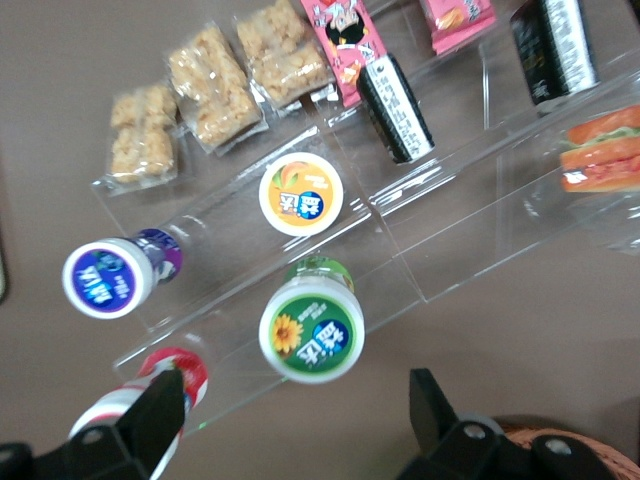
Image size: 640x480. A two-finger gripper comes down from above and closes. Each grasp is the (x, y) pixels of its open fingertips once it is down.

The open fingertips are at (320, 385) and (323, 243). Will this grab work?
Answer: Yes

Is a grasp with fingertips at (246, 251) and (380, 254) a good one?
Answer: No

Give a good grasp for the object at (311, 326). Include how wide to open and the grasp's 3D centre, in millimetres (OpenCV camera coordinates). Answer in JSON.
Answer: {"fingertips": [[251, 306], [377, 325]], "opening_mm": 76, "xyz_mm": [-6, 45, 229]}

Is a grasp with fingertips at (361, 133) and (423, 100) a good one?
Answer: Yes

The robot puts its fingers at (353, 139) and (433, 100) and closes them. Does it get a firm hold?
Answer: Yes

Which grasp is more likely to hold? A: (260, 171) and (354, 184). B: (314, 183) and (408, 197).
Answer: A

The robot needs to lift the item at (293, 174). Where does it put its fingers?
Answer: [[256, 199], [353, 192]]

